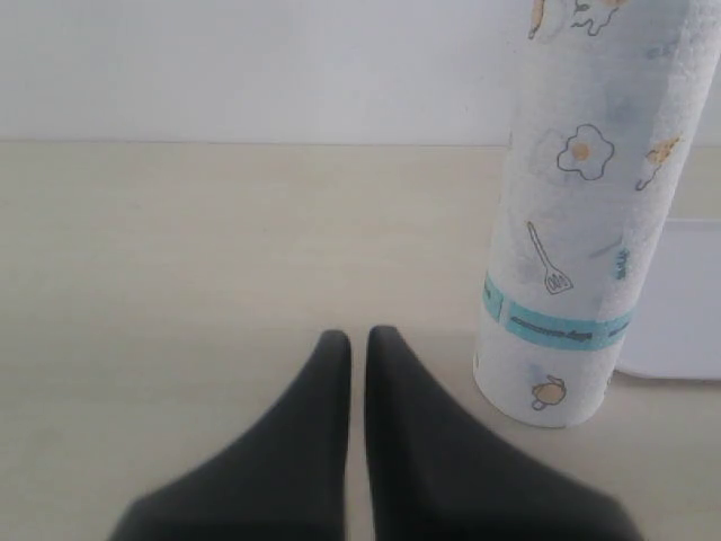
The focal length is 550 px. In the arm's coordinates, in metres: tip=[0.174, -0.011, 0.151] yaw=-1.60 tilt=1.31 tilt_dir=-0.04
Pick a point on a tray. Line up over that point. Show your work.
Tray: pixel (682, 306)
Going straight down, the gripper lands: below the picture
Error right in the picture: about 0.246 m
Error up in the picture: about 0.237 m
Picture right, in the arm's axes = (cos(yaw), sin(yaw)) = (cos(-1.60), sin(-1.60)) = (-0.029, -1.000)
Picture up, in the arm's axes = (-sin(yaw), cos(yaw)) = (1.000, -0.029)
Move = error right * picture right + error up * picture up = 0.246 * (-0.029, -1.000) + 0.237 * (1.000, -0.029) = (0.230, -0.253) m
Goal = tip + move = (0.174, -0.011) + (0.230, -0.253) = (0.404, -0.264) m
Length of the move = sqrt(0.230^2 + (-0.253)^2) = 0.342 m
Lined up before the move (within 0.02 m)? 0.342 >= 0.02, so no
